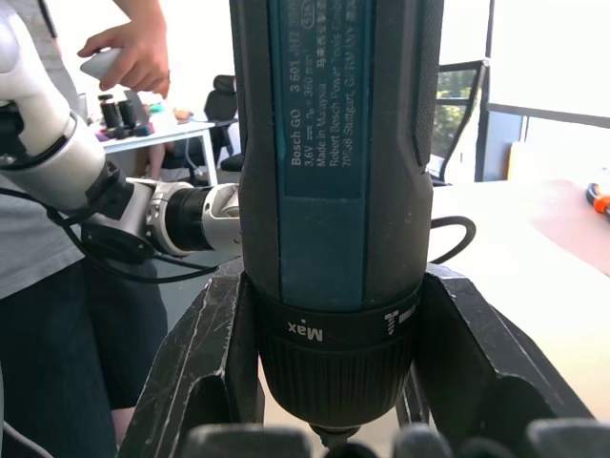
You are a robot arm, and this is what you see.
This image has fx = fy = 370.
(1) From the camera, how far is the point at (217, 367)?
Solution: Close to 58 mm.
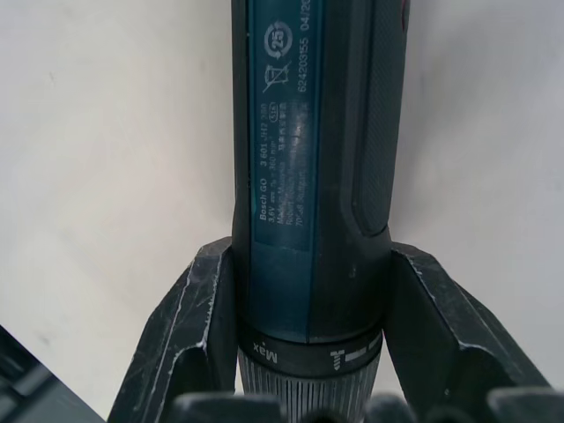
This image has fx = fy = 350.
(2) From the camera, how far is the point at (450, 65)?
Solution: Close to 77 mm.
